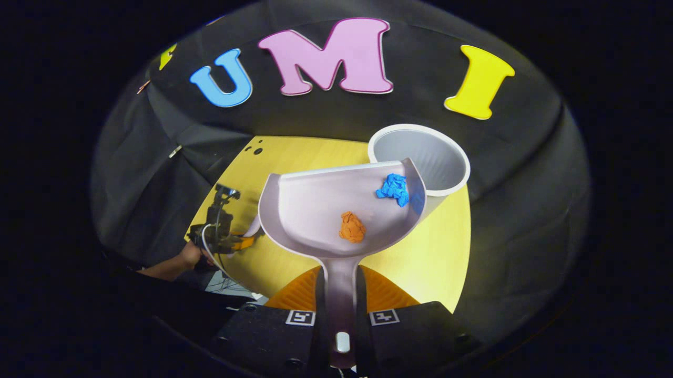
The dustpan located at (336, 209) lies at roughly 7.0 in from the camera.
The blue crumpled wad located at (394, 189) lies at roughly 6.8 in from the camera.
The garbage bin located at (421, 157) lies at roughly 16.3 in from the camera.
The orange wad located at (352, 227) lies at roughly 6.6 in from the camera.
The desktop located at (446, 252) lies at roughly 15.8 in from the camera.
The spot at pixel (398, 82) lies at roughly 13.2 in from the camera.
